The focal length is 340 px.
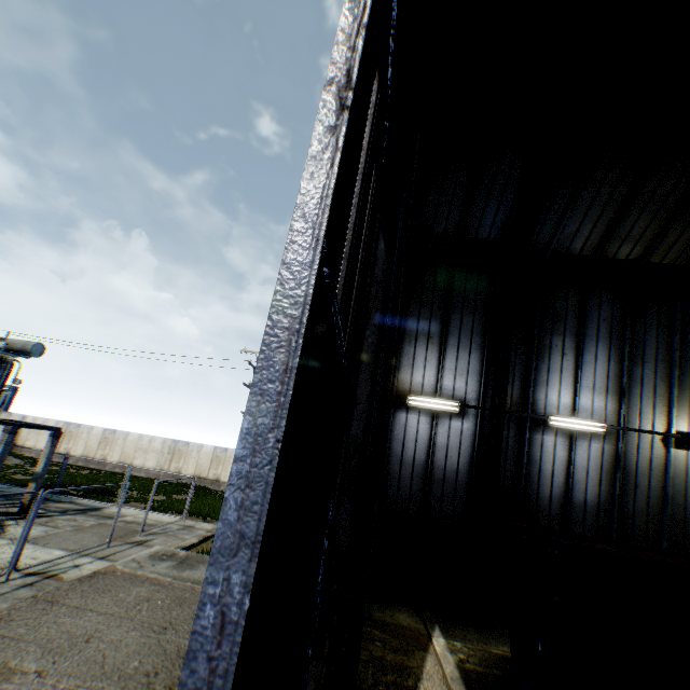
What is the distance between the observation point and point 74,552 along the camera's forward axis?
11000mm

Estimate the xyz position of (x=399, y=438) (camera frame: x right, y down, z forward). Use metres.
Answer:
(1.82, 3.13, 11.56)

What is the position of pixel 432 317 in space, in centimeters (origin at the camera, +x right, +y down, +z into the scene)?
(302, -95, 1187)

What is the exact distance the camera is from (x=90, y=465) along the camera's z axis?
31.9 meters

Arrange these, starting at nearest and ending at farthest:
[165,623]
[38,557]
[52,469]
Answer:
[165,623], [38,557], [52,469]

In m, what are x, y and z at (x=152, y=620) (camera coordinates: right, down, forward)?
(-4.03, 5.77, 7.22)

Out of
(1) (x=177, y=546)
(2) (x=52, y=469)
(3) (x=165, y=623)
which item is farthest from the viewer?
(2) (x=52, y=469)

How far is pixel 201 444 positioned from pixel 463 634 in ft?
93.1

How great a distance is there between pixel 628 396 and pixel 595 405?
3.45 feet

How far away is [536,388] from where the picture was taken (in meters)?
11.3

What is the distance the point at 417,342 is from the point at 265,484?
419 inches

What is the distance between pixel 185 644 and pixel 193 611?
4.48 feet

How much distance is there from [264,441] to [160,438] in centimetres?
3607

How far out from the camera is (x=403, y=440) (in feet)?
37.9

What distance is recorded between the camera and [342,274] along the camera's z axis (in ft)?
13.4

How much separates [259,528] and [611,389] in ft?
43.2

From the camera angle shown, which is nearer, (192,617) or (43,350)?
(192,617)

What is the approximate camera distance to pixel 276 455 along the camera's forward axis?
5.43ft

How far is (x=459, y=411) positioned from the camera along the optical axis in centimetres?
1148

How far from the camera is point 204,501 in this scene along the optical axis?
23375 mm

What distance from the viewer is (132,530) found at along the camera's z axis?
14.8 metres

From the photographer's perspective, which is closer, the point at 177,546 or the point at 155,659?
the point at 155,659

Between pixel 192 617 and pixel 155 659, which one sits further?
pixel 192 617
